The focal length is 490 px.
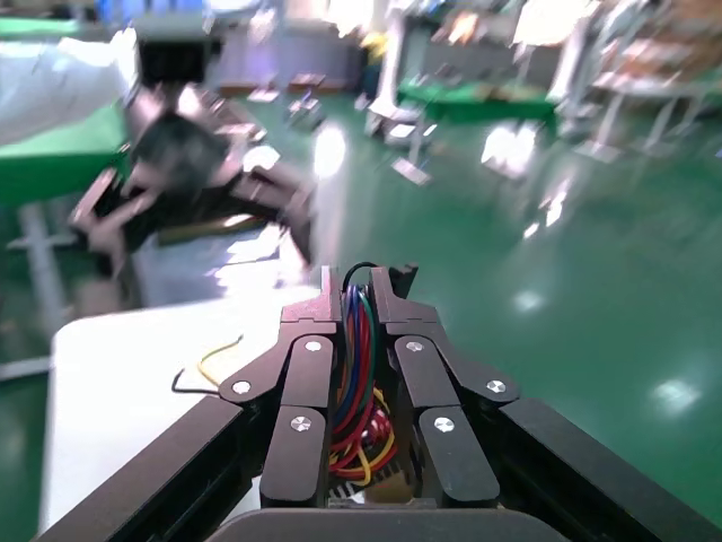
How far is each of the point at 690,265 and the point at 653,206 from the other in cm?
80.7

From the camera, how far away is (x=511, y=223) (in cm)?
299.9

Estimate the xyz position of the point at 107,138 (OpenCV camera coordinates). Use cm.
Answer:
(-69.7, -36.5, 130.1)

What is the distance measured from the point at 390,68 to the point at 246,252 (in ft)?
8.926

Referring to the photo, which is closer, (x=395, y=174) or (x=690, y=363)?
(x=690, y=363)

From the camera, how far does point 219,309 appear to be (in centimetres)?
97.9

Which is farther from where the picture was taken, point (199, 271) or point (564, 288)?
point (564, 288)

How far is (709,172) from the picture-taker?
421.1 centimetres

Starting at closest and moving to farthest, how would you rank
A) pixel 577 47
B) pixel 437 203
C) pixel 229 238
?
pixel 229 238, pixel 437 203, pixel 577 47

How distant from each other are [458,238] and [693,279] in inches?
46.47

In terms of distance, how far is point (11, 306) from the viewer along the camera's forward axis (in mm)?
1787

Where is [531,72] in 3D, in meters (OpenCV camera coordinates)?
(1.662, -1.941, 4.964)

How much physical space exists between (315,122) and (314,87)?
2.049 ft

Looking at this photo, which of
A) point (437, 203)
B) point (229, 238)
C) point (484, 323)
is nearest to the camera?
point (229, 238)

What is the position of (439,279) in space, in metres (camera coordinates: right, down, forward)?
(0.373, 0.042, 2.420)

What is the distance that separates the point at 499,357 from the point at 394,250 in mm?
880

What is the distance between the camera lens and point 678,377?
1.956 m

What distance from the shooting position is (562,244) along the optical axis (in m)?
2.818

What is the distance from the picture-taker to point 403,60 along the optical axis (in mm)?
3928

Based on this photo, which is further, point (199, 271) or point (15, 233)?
point (15, 233)

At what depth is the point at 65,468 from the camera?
63.9 cm

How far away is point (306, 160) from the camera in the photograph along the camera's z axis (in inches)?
144.55

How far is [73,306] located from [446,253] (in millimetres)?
1776
